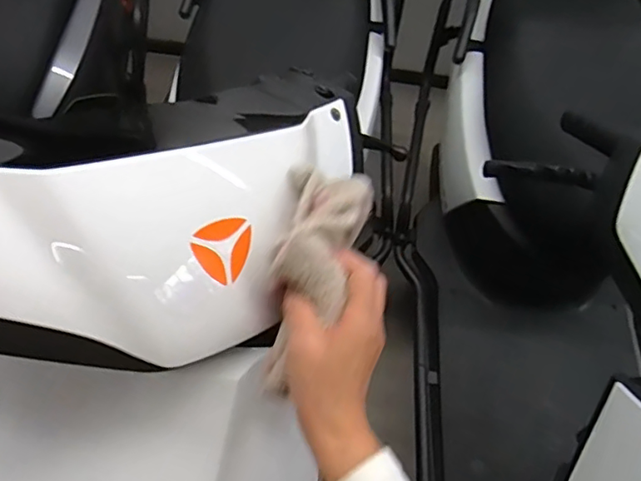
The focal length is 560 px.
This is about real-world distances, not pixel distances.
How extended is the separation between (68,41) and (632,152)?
1027 mm

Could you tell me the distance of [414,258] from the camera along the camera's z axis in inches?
47.42

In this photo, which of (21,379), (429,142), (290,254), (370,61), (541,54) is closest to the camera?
(290,254)

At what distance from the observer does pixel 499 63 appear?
1036 millimetres

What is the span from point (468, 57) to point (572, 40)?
0.697 ft

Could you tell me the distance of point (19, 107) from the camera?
1.023 meters

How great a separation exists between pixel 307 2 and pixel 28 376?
832 mm

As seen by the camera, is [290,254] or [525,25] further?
[525,25]

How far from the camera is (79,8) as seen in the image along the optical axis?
1135 mm

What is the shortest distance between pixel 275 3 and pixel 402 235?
1.729 feet

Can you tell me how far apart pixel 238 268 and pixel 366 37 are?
80.4 cm

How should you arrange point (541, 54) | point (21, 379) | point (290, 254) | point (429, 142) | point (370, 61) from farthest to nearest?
point (429, 142), point (370, 61), point (541, 54), point (21, 379), point (290, 254)

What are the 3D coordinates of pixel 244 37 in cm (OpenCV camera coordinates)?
(-13.3, -35.5, 97.7)

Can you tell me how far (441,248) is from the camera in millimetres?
1191

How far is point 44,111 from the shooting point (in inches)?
41.93

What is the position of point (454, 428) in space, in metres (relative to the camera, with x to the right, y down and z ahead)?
(0.257, 0.361, 1.079)

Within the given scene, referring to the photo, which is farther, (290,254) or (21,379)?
(21,379)

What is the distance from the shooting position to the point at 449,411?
110.2cm

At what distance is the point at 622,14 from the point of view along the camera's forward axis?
3.003 ft

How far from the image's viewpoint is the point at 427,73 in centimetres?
137.5

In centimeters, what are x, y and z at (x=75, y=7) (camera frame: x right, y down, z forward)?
(-49.6, -47.2, 113.4)

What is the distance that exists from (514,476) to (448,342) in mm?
280

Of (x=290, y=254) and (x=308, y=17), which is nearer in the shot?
(x=290, y=254)
